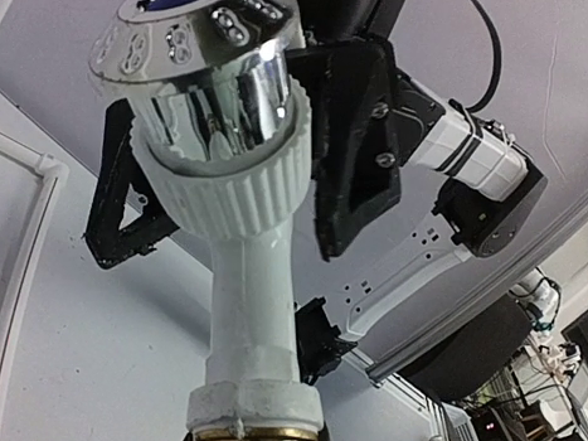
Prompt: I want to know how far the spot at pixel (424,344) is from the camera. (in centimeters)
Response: 80.2 centimeters or so.

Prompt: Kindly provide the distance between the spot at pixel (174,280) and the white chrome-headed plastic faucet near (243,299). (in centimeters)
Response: It's about 58.0 centimeters.

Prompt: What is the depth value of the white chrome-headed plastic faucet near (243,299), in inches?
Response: It's about 3.7 inches away.

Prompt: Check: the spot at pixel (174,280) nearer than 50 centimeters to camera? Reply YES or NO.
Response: NO

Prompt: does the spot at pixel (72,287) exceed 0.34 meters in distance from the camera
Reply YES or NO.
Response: YES

